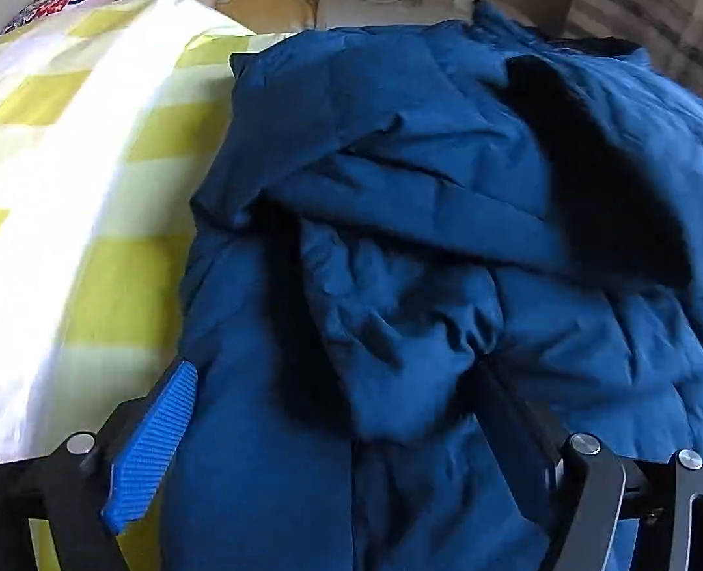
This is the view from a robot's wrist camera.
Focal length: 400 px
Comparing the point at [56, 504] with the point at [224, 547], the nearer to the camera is the point at [56, 504].
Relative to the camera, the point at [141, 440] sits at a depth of 8 cm.
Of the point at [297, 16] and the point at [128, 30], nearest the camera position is the point at [128, 30].
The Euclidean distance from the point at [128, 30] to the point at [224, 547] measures 31 cm.
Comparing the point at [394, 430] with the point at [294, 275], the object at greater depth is the point at [294, 275].
